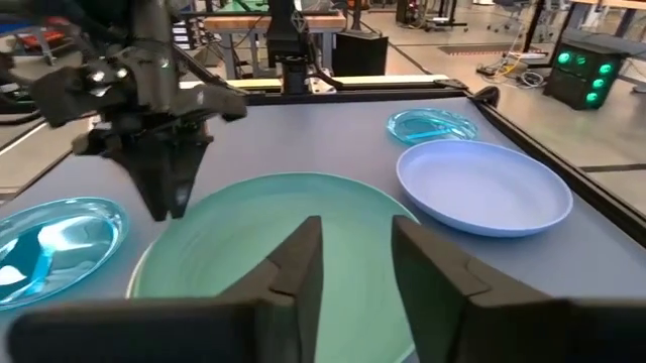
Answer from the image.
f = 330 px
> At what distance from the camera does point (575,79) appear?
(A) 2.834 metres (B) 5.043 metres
A
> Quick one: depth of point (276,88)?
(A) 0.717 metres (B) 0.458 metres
A
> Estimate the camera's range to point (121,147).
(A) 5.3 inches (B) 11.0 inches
B
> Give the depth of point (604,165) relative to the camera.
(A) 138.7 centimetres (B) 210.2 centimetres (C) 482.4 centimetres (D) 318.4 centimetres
B
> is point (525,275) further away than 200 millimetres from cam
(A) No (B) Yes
B
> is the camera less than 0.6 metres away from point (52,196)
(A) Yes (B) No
A
